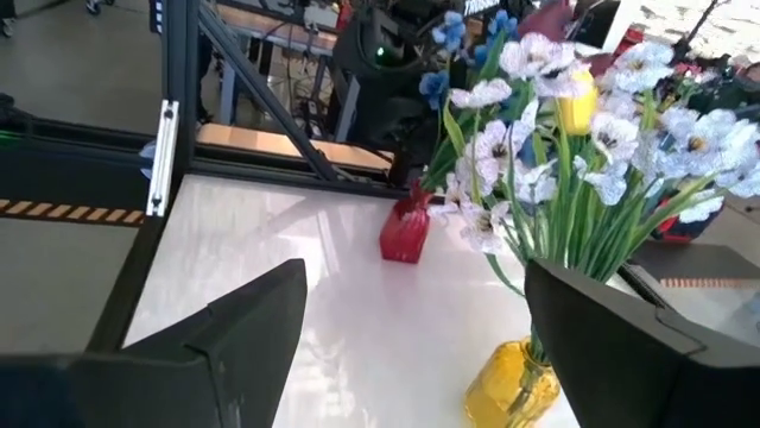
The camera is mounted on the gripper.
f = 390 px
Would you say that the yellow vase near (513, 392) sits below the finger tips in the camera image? yes
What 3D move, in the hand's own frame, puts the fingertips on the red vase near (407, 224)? right 27 mm, down 143 mm and forward 387 mm
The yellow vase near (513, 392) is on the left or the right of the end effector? right
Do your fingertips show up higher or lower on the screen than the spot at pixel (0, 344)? higher
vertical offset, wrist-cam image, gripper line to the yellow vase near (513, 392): down 204 mm
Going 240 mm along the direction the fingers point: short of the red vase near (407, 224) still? yes
